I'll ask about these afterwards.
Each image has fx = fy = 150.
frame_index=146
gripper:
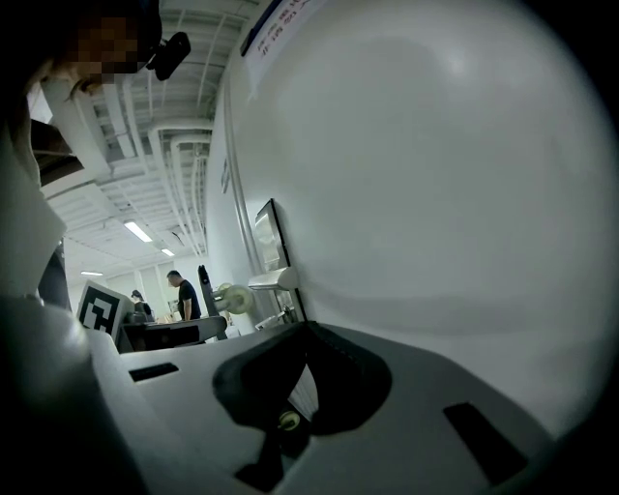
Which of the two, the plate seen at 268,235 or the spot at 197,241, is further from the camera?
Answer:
From the camera's viewpoint, the farther of the plate seen at 268,235 and the spot at 197,241 is the spot at 197,241.
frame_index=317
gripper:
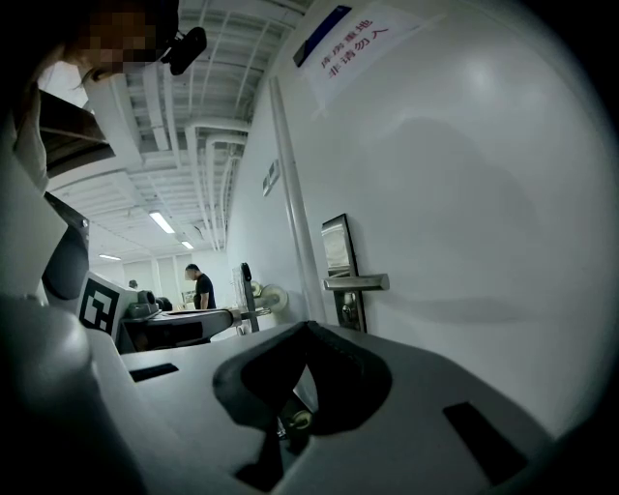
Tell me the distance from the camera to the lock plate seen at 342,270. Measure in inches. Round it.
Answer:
In camera coordinates, the lock plate seen at 342,270 has a depth of 11 in.
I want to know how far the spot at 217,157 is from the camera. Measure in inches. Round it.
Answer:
In this image, the depth of the spot at 217,157 is roughly 48 in.
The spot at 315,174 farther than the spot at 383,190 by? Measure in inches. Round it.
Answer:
The depth gap between the spot at 383,190 and the farther spot at 315,174 is 5 in.
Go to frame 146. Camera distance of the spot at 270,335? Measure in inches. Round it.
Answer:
From where the picture was taken, the spot at 270,335 is about 3 in away.
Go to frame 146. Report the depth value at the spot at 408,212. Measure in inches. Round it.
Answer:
The depth of the spot at 408,212 is 4 in.
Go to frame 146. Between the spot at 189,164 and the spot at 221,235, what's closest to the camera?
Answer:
Of the two, the spot at 189,164 and the spot at 221,235, the one nearest the camera is the spot at 221,235.
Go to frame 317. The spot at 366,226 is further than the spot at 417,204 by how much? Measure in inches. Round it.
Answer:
The difference in camera distance, the spot at 366,226 minus the spot at 417,204, is 3 in.
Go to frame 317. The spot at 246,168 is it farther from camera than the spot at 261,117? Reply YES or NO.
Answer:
YES
